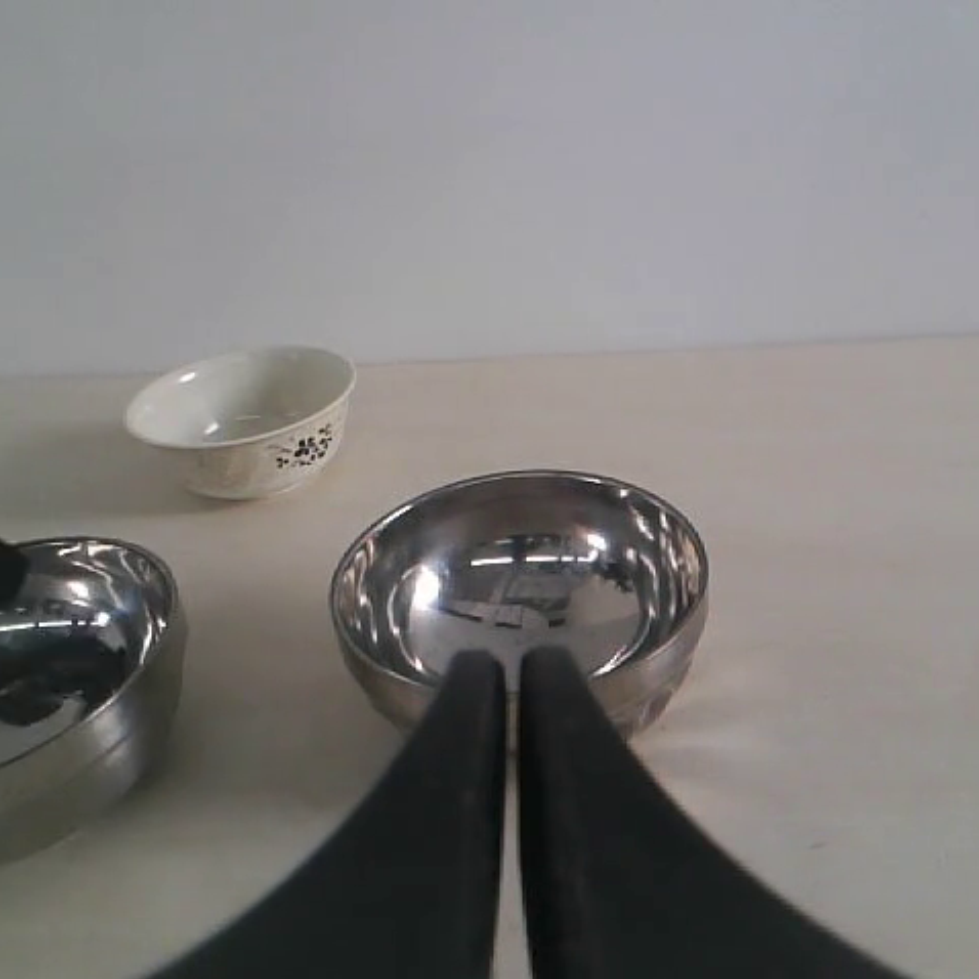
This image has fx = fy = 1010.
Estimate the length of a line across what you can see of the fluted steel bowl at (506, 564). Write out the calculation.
Actual size ≈ 13.2 cm
Opposite edges: (330, 595), (705, 606)
Size in pixels = √((705 − 330)² + (606 − 595)²) = 375 px
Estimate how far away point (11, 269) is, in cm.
71.2
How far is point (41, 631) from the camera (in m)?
0.42
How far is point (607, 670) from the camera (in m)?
0.35
